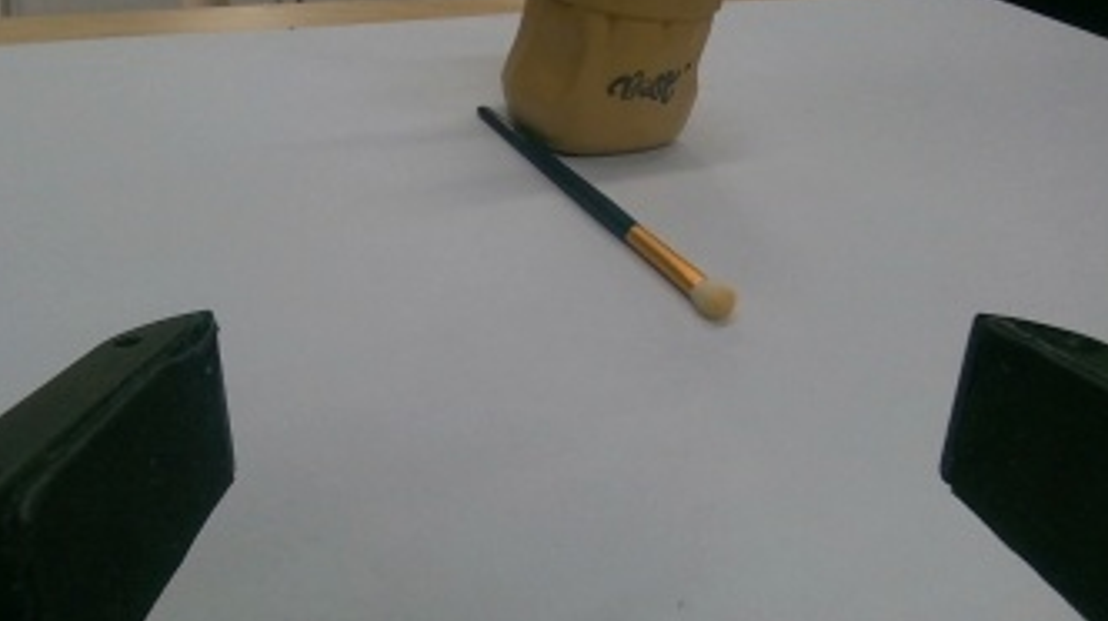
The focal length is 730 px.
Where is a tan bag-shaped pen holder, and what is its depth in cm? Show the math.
Pixel: (612, 38)
Edges: (521, 16), (699, 63)
Apparent size = √((699 - 521)² + (63 - 16)²) = 184 px
True size ≈ 7.5 cm
Depth = focal length · true size / apparent size = 730 · 7.5 / 184 = 29.8 cm
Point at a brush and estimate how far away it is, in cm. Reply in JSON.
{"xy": [709, 295], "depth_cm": 23.1}
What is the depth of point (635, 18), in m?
0.270
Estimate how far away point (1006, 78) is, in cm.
45.9
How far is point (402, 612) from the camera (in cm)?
14.7
